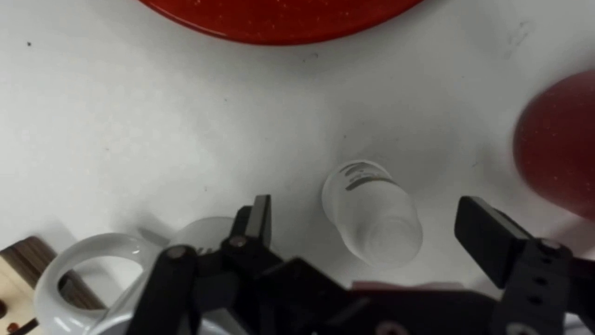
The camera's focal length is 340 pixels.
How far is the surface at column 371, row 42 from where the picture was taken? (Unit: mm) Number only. 199
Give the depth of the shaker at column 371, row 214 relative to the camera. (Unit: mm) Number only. 149
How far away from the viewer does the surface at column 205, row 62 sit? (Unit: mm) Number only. 206
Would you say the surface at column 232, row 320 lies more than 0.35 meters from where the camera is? no
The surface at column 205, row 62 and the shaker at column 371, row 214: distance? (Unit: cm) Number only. 13.4
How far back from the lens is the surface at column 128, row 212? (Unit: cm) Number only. 22.8
